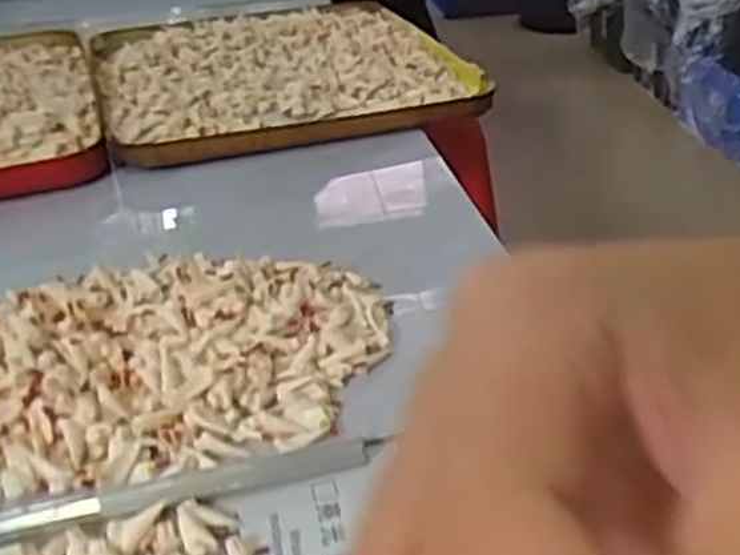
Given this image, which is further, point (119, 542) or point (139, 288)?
point (139, 288)

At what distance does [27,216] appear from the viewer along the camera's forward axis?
433 mm

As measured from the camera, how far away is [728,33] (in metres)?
2.556

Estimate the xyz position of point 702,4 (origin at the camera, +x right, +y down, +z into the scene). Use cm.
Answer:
(97.0, -79.7, 260.6)

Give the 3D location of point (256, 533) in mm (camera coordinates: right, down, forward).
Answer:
(-28, 64, 233)

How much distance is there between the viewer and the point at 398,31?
1.933ft

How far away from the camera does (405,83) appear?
0.514 meters

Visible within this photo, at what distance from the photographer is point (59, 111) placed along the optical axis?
49.0cm

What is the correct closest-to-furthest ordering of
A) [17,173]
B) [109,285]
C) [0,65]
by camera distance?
[109,285]
[17,173]
[0,65]

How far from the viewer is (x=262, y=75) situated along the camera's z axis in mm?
544

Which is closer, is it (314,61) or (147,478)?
(147,478)

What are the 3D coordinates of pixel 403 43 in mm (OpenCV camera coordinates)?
(22, -146, 569)

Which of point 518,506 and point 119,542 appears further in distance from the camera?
point 119,542

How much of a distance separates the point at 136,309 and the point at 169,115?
0.191 m

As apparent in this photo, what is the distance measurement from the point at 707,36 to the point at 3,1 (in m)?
2.272

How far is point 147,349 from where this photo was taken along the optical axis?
11.18 inches

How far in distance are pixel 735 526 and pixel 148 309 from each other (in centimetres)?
22.2

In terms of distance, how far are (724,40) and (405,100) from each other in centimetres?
238.2

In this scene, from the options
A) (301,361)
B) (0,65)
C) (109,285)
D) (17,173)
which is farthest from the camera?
(0,65)

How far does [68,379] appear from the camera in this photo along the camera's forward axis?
0.274m

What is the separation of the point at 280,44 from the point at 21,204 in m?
0.230

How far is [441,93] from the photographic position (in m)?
0.507

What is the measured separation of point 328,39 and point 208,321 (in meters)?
0.354
